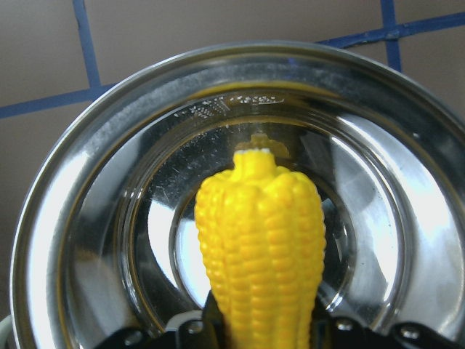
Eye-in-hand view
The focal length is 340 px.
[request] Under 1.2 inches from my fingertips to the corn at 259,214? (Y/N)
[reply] N
